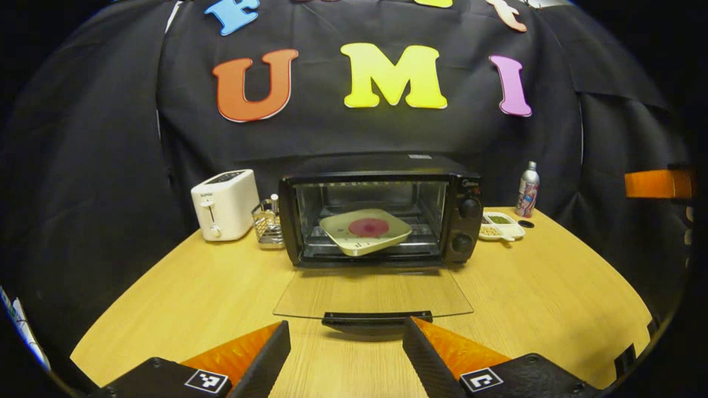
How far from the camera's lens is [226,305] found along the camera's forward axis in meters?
0.30

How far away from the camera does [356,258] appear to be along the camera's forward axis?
38.3 cm

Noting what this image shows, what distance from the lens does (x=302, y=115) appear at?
68.1 cm

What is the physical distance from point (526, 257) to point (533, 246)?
68 millimetres

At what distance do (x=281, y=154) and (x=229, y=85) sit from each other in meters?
0.35

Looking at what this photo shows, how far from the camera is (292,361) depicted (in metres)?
0.21

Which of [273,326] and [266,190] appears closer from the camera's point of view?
[273,326]

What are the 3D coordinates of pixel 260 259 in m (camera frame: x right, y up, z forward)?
(-0.189, -0.134, 0.438)

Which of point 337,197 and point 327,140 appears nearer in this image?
point 337,197

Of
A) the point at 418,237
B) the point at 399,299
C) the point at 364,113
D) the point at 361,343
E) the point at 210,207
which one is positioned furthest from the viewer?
the point at 364,113

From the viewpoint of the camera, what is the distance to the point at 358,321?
0.24 metres

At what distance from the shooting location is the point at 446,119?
679 mm

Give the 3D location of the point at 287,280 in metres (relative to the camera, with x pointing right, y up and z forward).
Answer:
(-0.114, -0.155, 0.373)

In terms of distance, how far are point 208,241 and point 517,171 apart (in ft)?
3.32

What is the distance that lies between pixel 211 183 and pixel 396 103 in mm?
576

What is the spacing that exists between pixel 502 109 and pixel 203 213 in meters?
0.96

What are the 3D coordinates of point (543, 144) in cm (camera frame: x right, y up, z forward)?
(71.3, 26.2, 67.4)

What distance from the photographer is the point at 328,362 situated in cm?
20.9

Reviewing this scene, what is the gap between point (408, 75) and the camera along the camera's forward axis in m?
0.65

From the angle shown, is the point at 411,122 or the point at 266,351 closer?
the point at 266,351

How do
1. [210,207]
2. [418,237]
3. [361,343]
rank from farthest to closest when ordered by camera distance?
[210,207]
[418,237]
[361,343]

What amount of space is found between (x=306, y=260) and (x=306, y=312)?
0.12m

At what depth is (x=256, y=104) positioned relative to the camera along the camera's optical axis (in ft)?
2.19
